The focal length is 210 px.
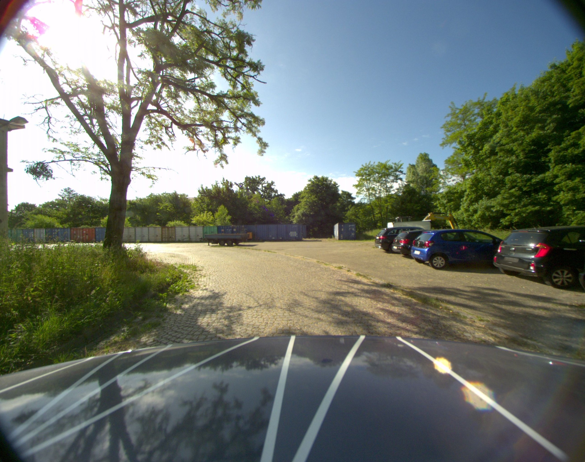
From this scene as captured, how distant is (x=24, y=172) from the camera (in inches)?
261

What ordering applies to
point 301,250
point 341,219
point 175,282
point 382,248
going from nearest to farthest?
point 175,282 → point 382,248 → point 301,250 → point 341,219

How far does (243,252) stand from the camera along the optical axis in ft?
53.9

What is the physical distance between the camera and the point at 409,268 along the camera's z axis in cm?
891

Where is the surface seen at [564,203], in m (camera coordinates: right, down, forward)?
(18.58, -2.05, 14.09)

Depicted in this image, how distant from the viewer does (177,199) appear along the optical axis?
5310 cm

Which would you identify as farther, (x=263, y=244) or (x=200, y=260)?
(x=263, y=244)

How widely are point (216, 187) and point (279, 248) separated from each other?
38244mm

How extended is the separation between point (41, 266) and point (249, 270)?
19.4ft

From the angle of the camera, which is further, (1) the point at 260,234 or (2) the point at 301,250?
(1) the point at 260,234

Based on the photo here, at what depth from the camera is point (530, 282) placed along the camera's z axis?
5079mm

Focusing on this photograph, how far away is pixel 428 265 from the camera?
7.55 meters

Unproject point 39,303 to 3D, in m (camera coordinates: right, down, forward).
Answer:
(-4.07, 1.13, 3.28)

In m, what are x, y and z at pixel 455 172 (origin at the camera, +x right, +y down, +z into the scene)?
(26.15, -9.83, 33.26)

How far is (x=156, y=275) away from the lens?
702cm

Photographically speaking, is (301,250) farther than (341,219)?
No

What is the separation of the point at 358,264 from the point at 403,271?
2219mm

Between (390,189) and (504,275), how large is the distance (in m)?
39.5

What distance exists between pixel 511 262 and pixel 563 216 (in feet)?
51.2

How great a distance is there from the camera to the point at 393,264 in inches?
392

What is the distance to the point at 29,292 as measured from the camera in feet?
9.96

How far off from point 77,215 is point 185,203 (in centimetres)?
3185

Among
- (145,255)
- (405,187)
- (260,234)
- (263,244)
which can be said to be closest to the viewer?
(145,255)
